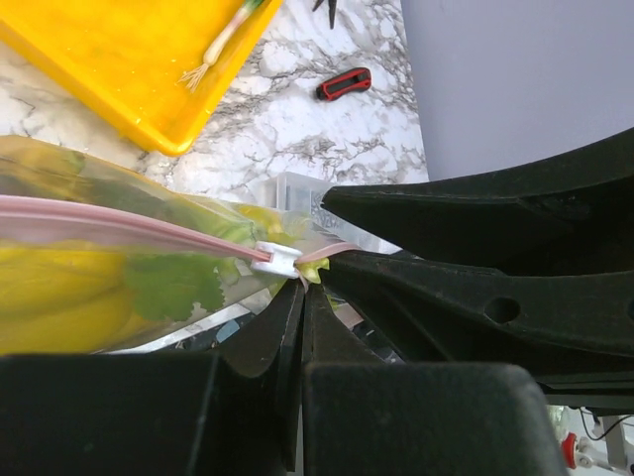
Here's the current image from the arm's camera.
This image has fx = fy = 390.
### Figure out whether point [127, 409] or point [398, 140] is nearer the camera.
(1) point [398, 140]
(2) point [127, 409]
2

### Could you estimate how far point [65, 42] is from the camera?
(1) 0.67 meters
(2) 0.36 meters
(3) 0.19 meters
2

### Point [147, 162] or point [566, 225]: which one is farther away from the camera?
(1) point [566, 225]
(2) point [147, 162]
2

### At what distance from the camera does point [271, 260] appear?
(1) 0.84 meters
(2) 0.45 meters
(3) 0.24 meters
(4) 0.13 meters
4

